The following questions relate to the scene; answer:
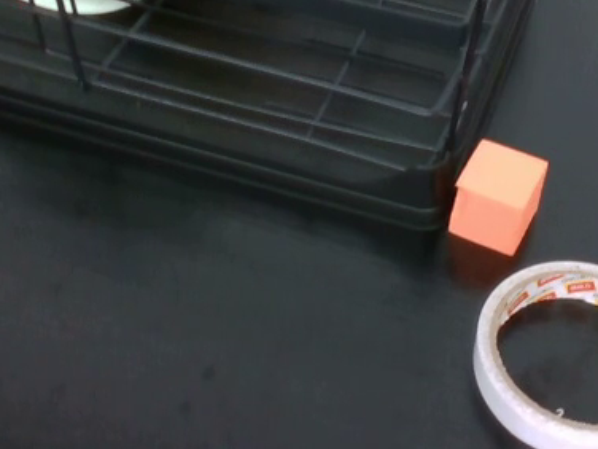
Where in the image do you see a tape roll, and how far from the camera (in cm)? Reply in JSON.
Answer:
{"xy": [493, 362], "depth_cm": 43.4}

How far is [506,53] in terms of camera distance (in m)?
0.594

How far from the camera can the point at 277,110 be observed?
54.8cm

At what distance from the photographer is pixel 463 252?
0.500 m

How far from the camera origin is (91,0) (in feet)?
1.960

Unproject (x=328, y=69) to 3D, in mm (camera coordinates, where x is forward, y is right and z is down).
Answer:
(582, 18, -94)

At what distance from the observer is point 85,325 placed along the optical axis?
472mm

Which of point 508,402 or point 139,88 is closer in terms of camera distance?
point 508,402

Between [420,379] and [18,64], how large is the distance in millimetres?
290

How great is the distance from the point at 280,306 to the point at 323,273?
0.097ft

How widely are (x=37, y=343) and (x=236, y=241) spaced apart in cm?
10.8

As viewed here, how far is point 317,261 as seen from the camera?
0.496 m

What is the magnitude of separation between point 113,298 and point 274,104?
0.150 metres

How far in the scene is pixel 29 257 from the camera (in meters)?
0.498

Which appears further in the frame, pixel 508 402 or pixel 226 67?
pixel 226 67

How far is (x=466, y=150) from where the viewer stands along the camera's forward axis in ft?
1.712

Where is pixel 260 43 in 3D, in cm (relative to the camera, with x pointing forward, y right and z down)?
(59.6, -2.4, -11.2)

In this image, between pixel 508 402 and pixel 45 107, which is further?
pixel 45 107
